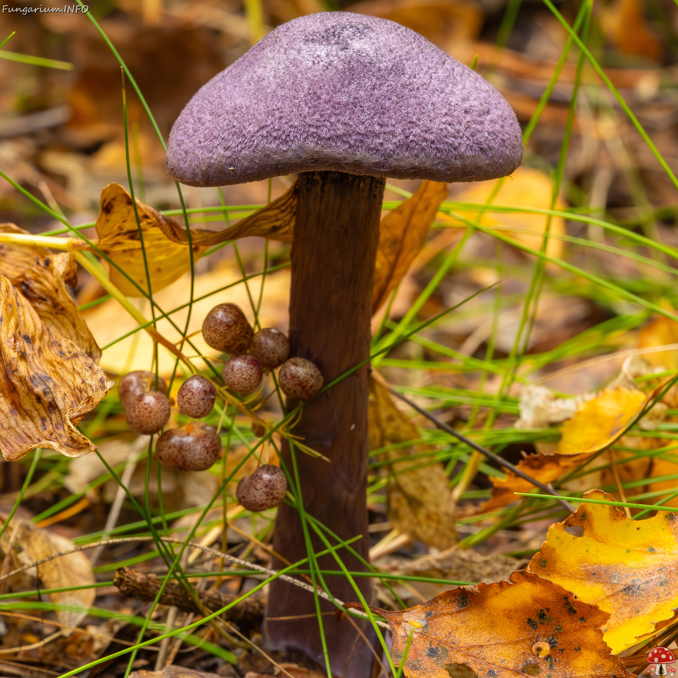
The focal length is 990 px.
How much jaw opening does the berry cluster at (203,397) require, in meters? Approx. 0.032 meters
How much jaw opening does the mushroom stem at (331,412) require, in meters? Approx. 0.014 meters
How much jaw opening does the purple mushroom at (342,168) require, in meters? Approx. 0.056 meters
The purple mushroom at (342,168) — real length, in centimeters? Approx. 10.7 centimeters
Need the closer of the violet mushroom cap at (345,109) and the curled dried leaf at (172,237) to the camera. The violet mushroom cap
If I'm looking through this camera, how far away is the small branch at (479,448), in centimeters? Approx. 20.2 centimeters
